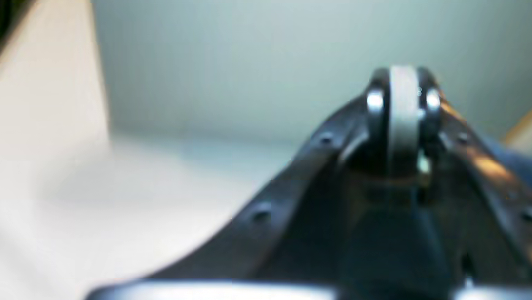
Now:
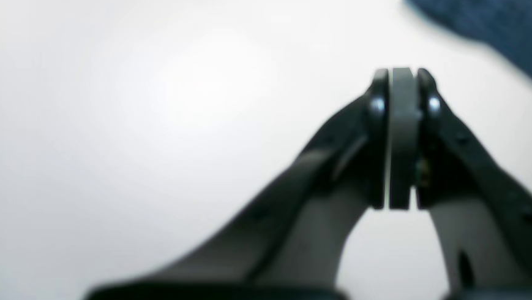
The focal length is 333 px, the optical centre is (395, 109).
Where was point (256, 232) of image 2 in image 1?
on the gripper
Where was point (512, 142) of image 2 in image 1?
out of view
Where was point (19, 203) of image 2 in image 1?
out of view
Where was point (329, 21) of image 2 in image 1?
out of view
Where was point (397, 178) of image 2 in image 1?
on the gripper
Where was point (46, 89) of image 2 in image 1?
out of view
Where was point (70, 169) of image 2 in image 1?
out of view
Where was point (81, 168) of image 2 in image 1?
out of view
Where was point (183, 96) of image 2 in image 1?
out of view
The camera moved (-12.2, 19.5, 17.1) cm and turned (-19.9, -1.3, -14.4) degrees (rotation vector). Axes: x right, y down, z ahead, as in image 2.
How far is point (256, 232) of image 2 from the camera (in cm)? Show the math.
In image 1: it moves with the camera, so can't triangulate
Depth ≈ 5.8 cm
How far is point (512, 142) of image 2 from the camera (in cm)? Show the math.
In image 1: out of view, so can't triangulate
Depth ≈ 41.2 cm
